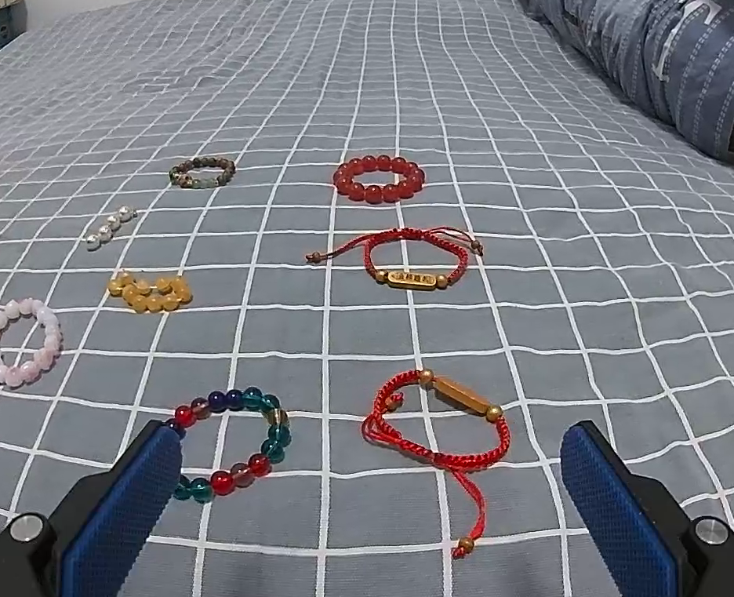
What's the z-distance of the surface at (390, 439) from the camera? The depth is 8.3 inches.
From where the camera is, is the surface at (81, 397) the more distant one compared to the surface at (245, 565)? yes
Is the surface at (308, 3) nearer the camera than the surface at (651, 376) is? no
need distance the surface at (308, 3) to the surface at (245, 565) 44.4 inches or so.
